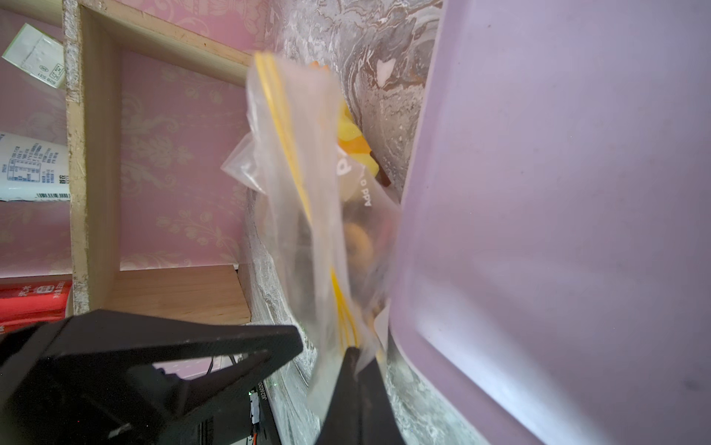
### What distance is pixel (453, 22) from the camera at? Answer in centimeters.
13.1 cm

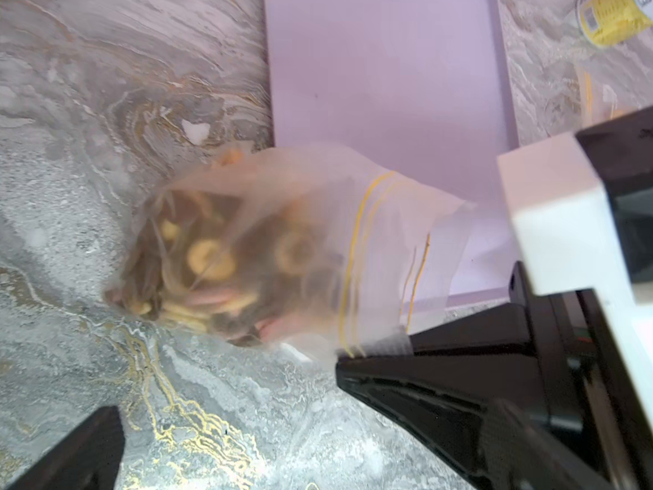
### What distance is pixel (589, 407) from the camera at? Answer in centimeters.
13.2 cm

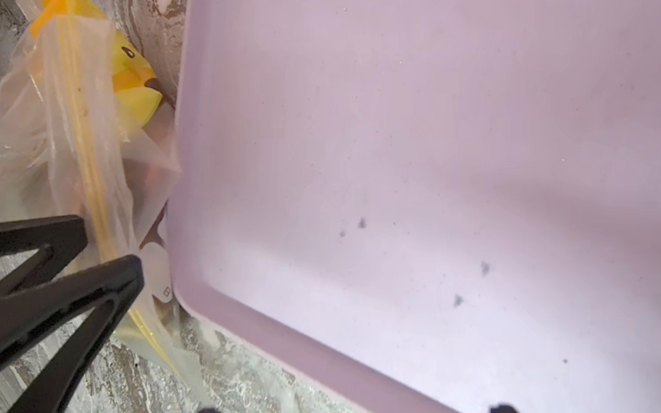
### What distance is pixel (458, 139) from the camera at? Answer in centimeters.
15.8 cm

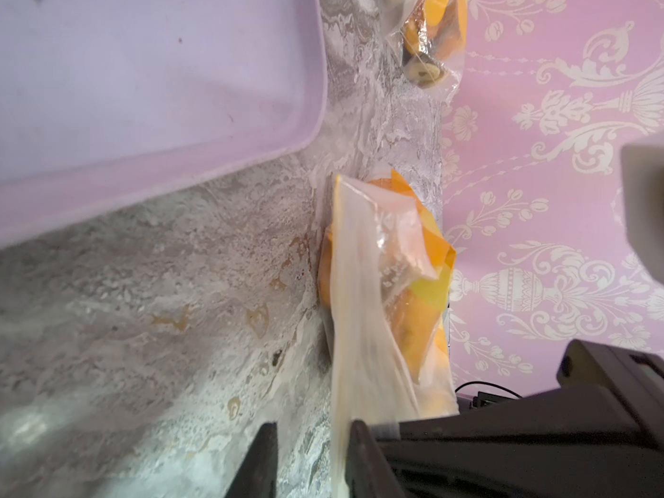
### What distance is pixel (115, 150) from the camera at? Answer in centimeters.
8.1 cm

